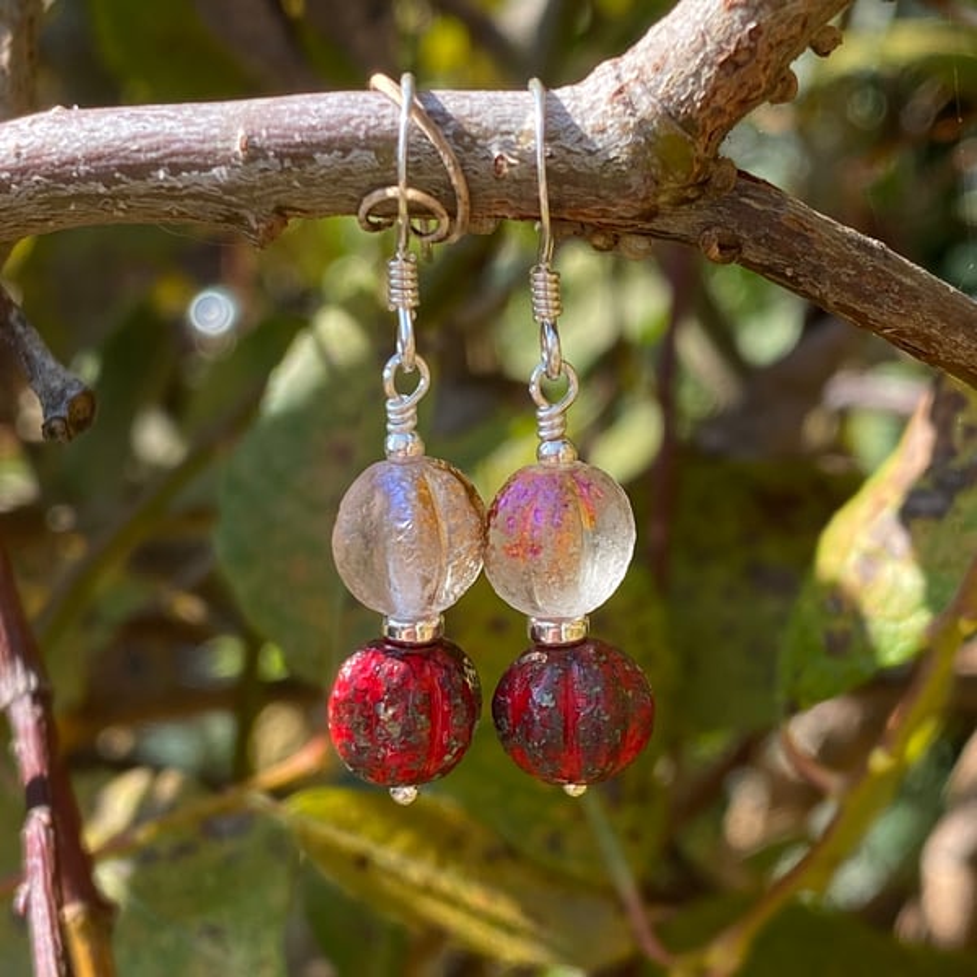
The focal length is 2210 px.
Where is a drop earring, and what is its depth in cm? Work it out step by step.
Location: (406, 549)
Endpoints: (406, 75), (406, 803)
Span in pixels = 803 − 75 = 728 px
True span ≈ 4.0 cm
Depth = focal length × true span / span in pixels = 2210 × 4.0 / 728 = 12.1 cm
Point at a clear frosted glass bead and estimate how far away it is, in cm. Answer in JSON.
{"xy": [559, 539], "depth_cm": 12.1}
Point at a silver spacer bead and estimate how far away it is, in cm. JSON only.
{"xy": [414, 630], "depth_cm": 12.2}
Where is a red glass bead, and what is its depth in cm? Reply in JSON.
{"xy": [573, 712], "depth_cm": 11.9}
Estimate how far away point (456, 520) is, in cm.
12.2
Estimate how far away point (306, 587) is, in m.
0.158
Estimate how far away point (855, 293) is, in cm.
10.9
